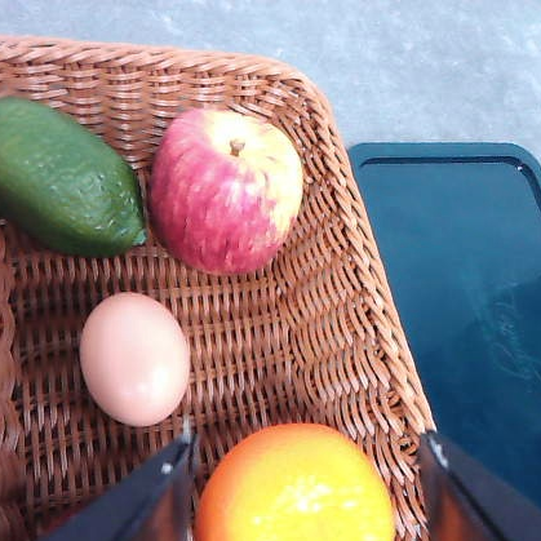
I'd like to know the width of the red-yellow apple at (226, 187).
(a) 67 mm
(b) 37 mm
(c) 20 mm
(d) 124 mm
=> (a)
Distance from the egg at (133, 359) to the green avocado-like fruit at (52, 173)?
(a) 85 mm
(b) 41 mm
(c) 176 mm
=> (a)
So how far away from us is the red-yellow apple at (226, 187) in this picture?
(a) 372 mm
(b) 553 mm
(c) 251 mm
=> (c)
